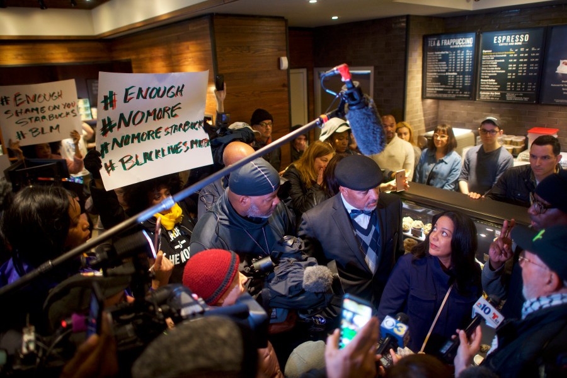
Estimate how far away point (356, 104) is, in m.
1.180
